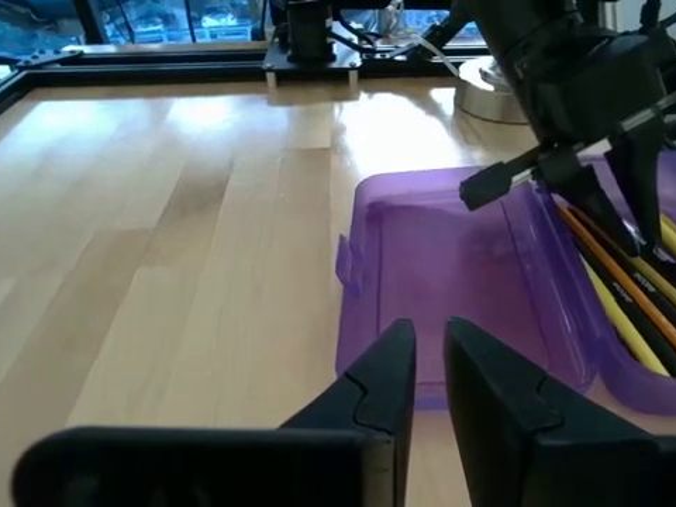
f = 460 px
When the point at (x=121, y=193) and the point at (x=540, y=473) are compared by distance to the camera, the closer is the point at (x=540, y=473).
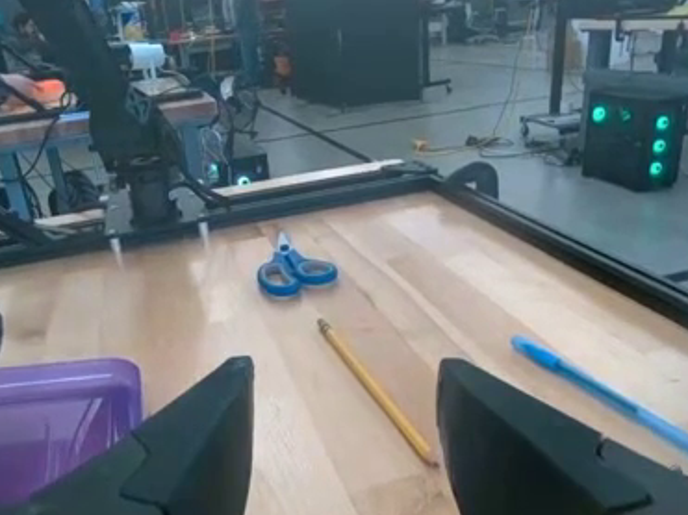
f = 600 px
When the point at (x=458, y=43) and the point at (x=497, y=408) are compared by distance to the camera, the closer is the point at (x=497, y=408).
